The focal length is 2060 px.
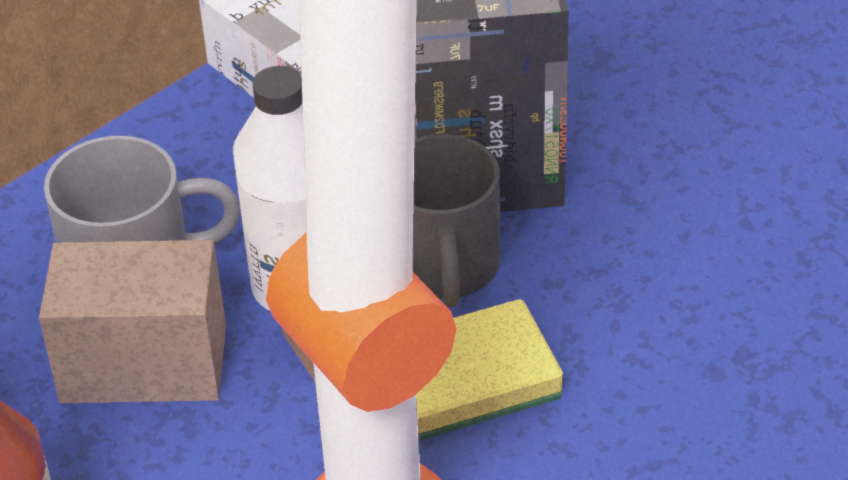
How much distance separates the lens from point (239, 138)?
1.256m

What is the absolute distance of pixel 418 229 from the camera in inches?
50.78

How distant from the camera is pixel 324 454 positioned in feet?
3.675

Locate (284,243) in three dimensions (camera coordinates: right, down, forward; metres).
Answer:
(-0.086, 0.002, 1.277)

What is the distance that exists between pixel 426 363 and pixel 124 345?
26.6 cm

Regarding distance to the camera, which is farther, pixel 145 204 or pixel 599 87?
pixel 599 87

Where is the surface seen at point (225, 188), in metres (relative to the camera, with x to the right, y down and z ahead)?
(-0.127, -0.033, 1.317)

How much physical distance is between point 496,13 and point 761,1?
340 millimetres

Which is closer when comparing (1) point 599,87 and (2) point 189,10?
(1) point 599,87

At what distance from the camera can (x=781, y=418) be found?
125.1cm

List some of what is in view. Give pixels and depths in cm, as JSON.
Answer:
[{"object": "box", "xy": [498, 88], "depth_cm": 130.7}, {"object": "mug", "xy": [458, 234], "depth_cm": 129.0}]

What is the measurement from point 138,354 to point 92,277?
0.054 m

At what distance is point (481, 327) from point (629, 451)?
4.77 inches

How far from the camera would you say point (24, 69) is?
6.006ft

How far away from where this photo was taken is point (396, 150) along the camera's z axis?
95.2cm

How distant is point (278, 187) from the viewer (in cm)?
124.3

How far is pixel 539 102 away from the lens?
131.9cm

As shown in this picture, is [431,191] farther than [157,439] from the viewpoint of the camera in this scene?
Yes
